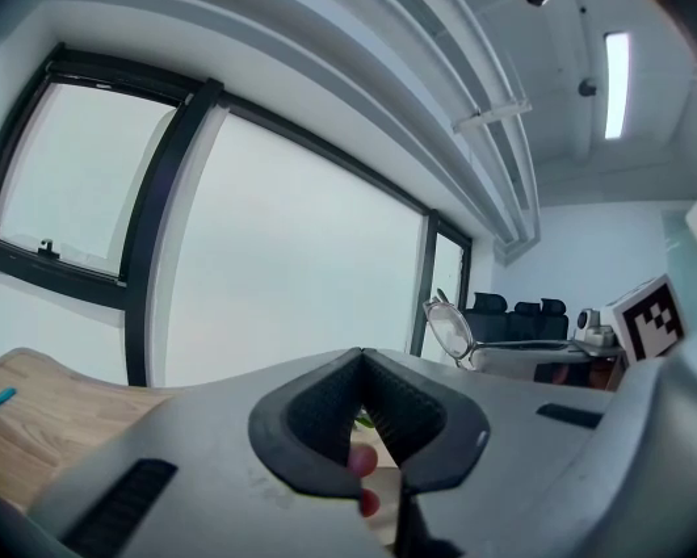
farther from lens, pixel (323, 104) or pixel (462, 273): Pixel (462, 273)
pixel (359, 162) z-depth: 40.1 inches
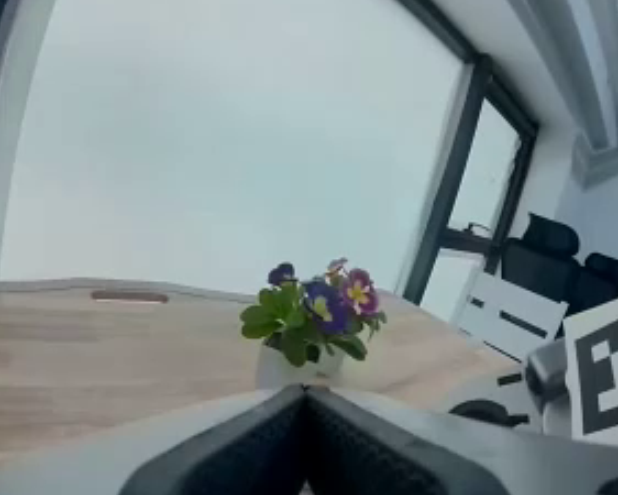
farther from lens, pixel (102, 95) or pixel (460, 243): Pixel (460, 243)
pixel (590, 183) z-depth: 90.7 inches
